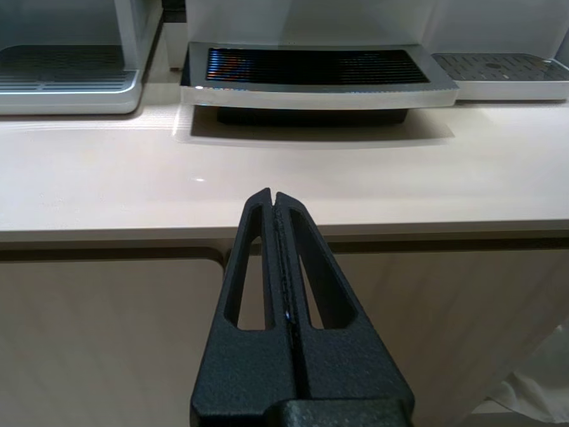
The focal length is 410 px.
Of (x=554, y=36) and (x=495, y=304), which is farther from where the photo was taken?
(x=554, y=36)

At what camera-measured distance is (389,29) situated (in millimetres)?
536

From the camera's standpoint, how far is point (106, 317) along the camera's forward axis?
1.392ft

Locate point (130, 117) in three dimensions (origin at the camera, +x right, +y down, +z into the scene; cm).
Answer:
(-18.9, -11.8, 48.6)

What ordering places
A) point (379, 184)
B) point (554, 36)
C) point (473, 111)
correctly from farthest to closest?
point (554, 36), point (473, 111), point (379, 184)

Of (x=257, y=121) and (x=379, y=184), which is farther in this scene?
(x=257, y=121)

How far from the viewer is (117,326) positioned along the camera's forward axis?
43.9 cm

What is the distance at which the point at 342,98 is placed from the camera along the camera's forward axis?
1.455 ft

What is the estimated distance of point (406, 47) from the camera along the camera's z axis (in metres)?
0.545

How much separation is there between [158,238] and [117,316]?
132mm

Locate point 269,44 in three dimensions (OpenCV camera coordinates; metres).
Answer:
(-0.021, -0.212, 0.524)

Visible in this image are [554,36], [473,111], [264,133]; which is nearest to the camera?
[264,133]

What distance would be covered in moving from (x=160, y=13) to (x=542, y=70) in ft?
1.782

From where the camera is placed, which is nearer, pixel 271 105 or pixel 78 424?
pixel 271 105

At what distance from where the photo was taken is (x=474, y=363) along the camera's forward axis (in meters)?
0.589

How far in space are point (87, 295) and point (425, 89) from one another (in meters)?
0.412

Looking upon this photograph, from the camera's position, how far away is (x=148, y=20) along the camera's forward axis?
1.781ft

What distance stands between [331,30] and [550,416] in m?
0.772

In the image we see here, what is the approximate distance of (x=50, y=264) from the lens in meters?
0.361

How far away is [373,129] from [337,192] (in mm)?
135

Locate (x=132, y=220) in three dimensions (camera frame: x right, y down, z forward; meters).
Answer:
(-0.137, 0.006, 0.357)

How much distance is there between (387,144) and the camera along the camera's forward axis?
0.483 meters

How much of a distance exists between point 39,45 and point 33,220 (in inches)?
13.00
